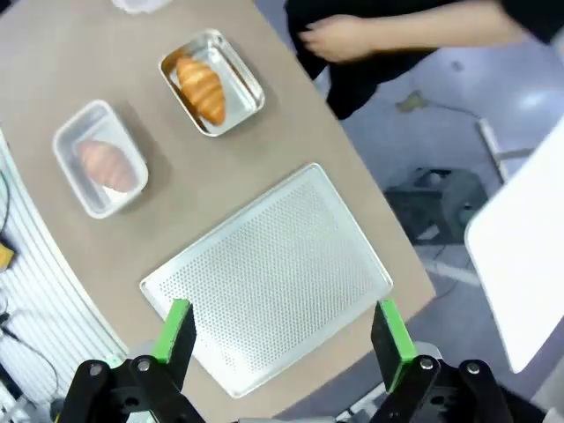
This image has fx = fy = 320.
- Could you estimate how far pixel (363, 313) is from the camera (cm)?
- Approximately 62.3 centimeters
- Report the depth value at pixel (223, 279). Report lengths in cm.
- Approximately 57.6 centimeters
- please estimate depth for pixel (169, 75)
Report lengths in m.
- Approximately 0.528 meters
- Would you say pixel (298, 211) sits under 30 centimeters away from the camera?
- No
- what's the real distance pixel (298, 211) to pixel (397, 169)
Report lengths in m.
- Approximately 1.192 meters
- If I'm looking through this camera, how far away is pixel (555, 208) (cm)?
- Approximately 72.8 centimeters
